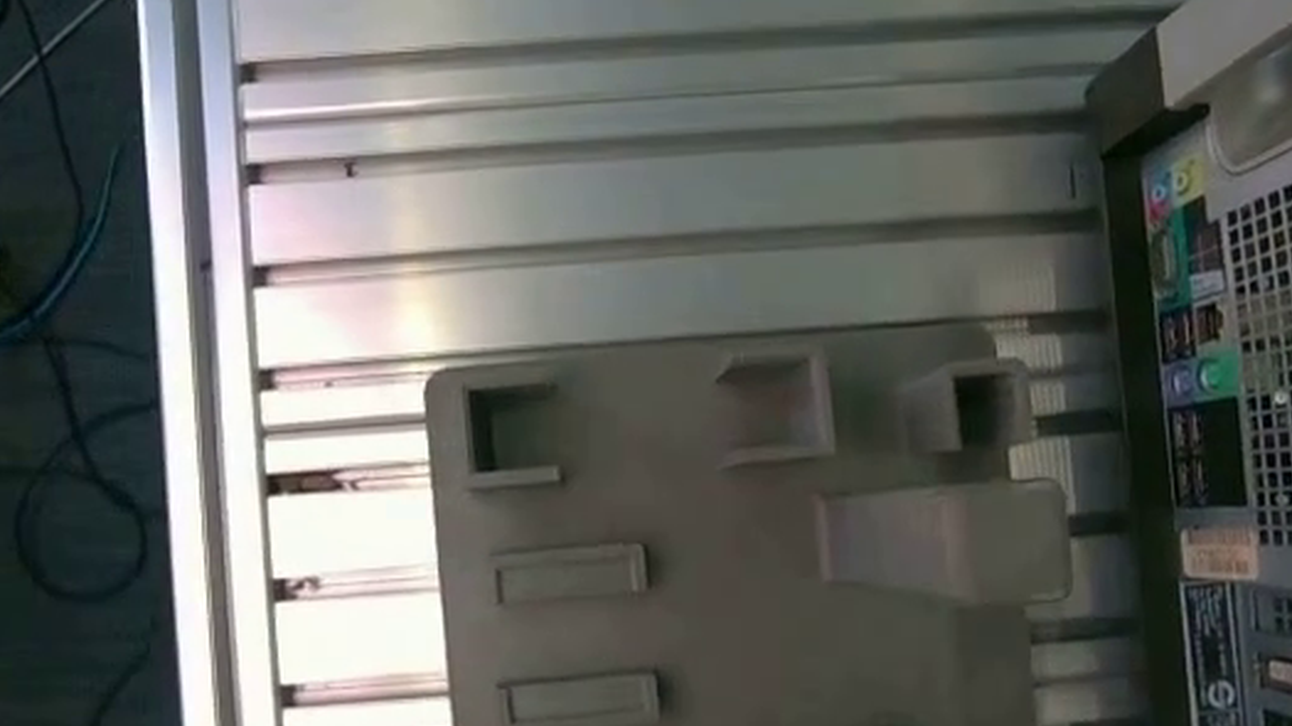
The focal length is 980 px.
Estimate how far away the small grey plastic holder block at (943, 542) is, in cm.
24.1
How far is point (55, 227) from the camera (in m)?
1.188
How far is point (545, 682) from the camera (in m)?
0.352
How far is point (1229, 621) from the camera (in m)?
0.354
